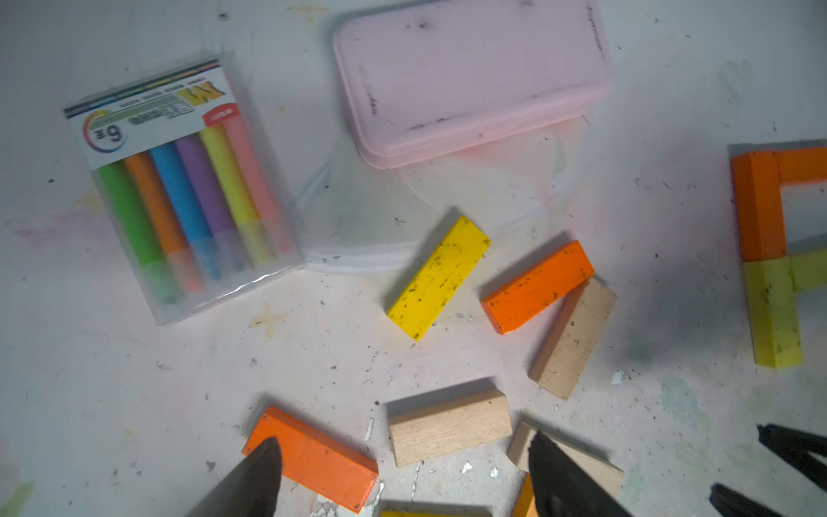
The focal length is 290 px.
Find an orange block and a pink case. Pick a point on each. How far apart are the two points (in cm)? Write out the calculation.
Orange block: pixel (320, 464), depth ≈ 19.5 cm
Pink case: pixel (458, 74), depth ≈ 19.8 cm
Offset across the image ≈ 26.4 cm
Depth offset = 19.8 - 19.5 = 0.3 cm
Total distance = √(offset across the image² + depth offset²) = √(26.4² + 0.3²) = 26.4 cm
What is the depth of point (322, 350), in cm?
21.0
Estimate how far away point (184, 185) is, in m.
0.189
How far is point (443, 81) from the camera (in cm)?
19.6
